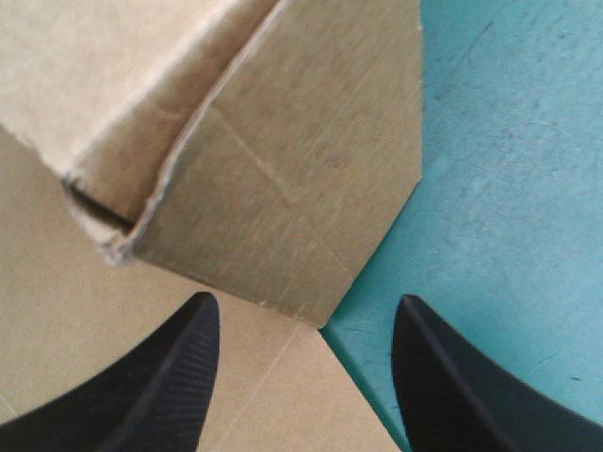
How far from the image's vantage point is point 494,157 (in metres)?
0.24

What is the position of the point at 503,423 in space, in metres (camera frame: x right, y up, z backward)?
(0.029, -0.031, -0.067)

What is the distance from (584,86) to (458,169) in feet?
0.24

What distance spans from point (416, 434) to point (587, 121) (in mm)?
200

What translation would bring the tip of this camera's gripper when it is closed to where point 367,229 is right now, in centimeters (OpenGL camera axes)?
(2.6, 2.2, -6.7)

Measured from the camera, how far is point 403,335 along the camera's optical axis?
10.9cm

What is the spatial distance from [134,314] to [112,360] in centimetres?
3.1

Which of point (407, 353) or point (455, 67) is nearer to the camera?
point (407, 353)

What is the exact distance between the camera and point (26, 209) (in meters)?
0.34

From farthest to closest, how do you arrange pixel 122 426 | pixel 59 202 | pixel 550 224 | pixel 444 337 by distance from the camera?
1. pixel 59 202
2. pixel 550 224
3. pixel 444 337
4. pixel 122 426

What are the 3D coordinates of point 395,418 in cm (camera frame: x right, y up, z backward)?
(4.8, -10.8, -23.5)

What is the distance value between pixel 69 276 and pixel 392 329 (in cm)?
21.4

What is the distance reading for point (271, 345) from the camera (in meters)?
0.26

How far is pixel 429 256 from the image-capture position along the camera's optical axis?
24.5cm

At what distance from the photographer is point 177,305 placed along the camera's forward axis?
0.932 feet

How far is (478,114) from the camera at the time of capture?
0.25 m

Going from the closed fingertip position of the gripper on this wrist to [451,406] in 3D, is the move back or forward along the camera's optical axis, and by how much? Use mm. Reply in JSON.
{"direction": "back", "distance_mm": 42}

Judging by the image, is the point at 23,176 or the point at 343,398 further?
the point at 23,176

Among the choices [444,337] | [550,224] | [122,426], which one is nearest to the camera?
[122,426]

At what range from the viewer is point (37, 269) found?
323mm

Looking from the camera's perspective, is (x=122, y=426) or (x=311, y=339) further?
(x=311, y=339)

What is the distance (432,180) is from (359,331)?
9.0 centimetres

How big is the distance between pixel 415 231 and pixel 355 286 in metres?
0.04

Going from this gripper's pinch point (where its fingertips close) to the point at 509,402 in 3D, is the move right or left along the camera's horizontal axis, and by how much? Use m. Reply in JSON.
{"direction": "right", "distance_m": 0.031}

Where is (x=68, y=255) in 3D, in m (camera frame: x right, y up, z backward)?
(-0.157, -0.035, -0.316)

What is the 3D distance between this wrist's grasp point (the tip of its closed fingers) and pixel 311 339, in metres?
0.14

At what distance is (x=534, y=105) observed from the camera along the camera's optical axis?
0.24 meters
